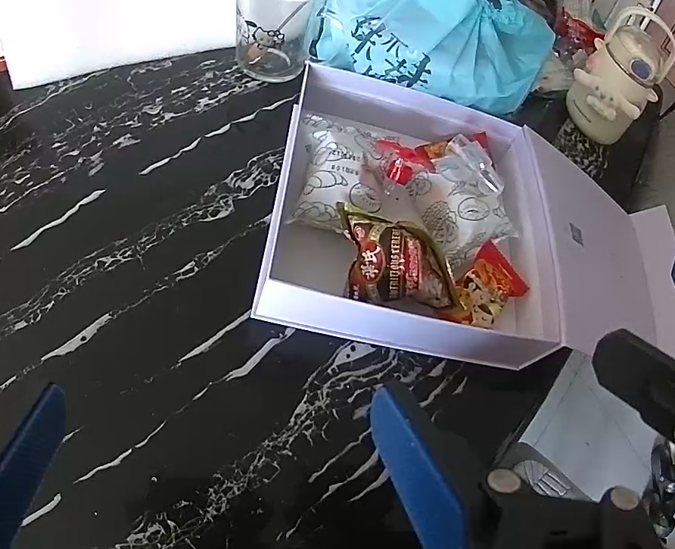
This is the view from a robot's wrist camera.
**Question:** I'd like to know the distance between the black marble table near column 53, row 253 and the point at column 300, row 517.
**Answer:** 27.6 cm.

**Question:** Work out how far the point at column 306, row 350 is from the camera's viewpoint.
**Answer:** 33.6 cm.

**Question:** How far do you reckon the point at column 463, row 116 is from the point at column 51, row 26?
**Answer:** 41.6 cm.

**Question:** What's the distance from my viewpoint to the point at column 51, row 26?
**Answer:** 35.0 cm.

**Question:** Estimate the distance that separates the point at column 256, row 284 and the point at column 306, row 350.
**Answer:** 6.4 cm.

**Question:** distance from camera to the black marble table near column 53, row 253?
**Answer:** 31.8 cm.

